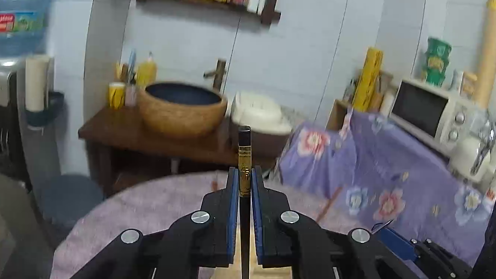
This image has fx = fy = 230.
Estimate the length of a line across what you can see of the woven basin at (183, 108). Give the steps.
True size ~ 36.2 cm
Edges: (135, 105), (224, 116)
Apparent size = sqrt((224 - 135)**2 + (116 - 105)**2) = 90 px
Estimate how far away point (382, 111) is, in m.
1.07
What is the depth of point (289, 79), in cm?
127.4
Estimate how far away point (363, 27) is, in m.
1.23
